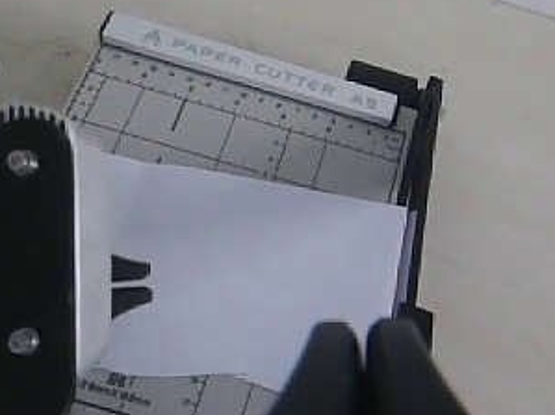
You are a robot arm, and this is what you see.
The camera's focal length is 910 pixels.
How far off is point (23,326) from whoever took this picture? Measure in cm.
23.6
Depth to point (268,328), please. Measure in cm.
43.5
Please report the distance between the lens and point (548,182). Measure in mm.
535
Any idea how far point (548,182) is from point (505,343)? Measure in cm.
10.9
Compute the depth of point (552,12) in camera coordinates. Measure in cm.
59.6
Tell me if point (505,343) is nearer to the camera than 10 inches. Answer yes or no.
No.
